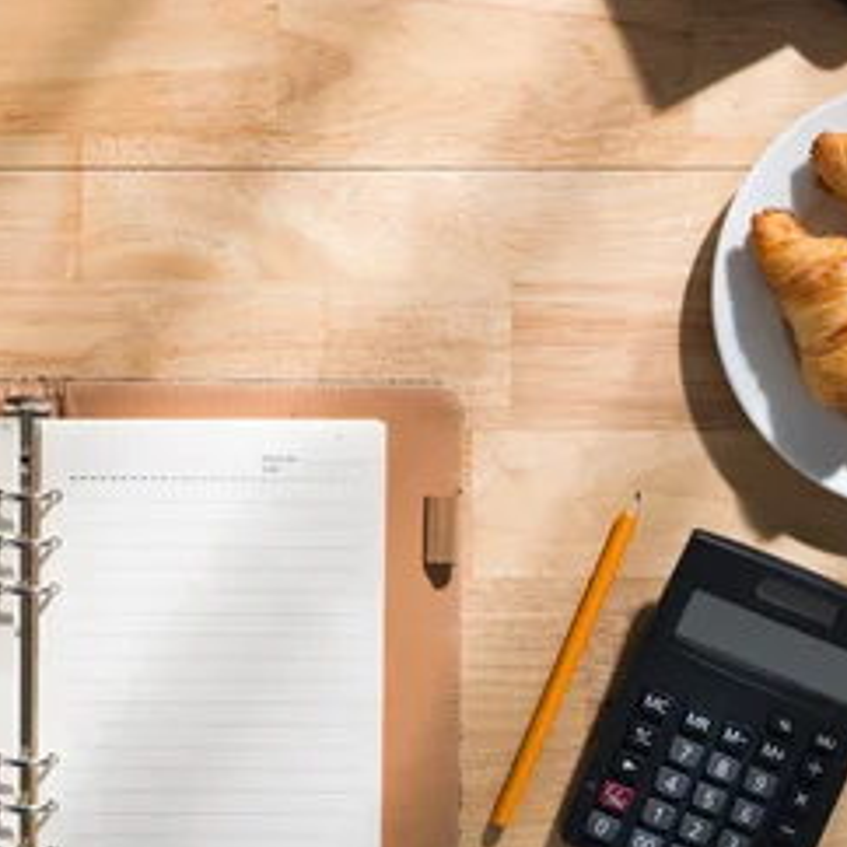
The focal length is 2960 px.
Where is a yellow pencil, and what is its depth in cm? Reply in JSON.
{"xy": [565, 666], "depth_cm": 122.7}
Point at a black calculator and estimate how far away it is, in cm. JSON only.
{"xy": [736, 729], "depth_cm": 121.7}
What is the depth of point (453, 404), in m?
1.226
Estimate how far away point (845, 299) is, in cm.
117.8
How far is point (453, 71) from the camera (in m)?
1.236
